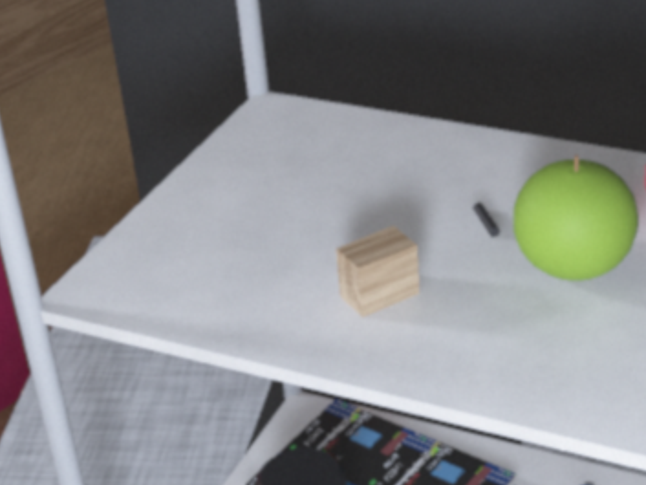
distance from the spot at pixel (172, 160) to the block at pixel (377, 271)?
~3.0 feet

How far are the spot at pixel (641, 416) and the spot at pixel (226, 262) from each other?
~1.0 feet

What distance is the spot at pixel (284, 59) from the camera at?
~5.4 feet

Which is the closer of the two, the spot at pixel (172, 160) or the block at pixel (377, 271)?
the block at pixel (377, 271)

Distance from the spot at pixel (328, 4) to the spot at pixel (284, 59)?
~0.3 feet

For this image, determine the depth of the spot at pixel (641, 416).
~2.5 feet

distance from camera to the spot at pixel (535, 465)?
~3.9 feet

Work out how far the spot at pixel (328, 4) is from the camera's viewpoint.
~5.2 feet

